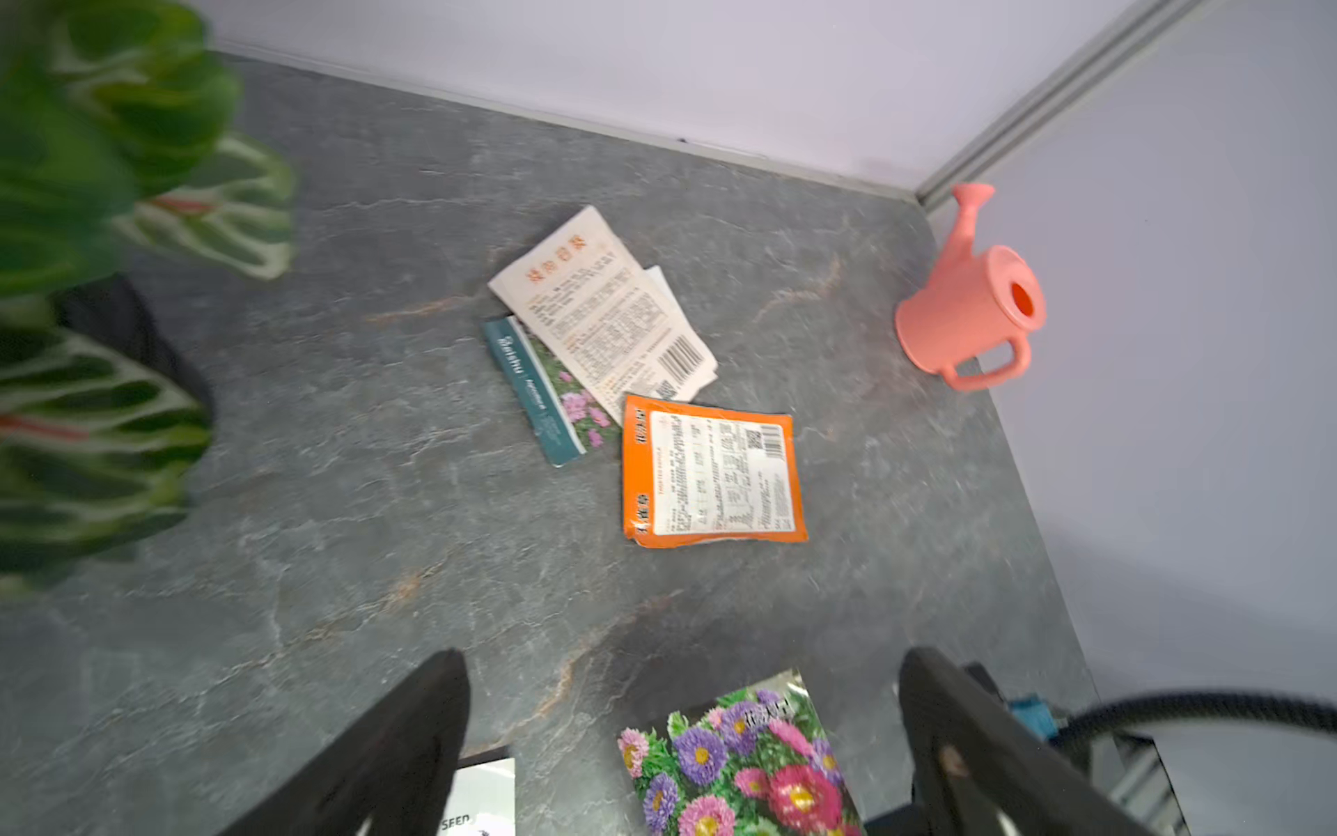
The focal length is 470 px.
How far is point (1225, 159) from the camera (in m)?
0.479
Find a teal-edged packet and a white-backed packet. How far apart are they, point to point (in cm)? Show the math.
Teal-edged packet: at (539, 395), depth ≈ 35.0 cm
White-backed packet: at (601, 310), depth ≈ 39.1 cm
Offset across the image ≈ 7.9 cm
Depth offset = 39.1 − 35.0 = 4.1 cm
Distance = √(offset across the image² + depth offset²) = √(7.9² + 4.1²) = 8.9 cm
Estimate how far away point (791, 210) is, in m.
0.557
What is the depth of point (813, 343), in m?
0.506
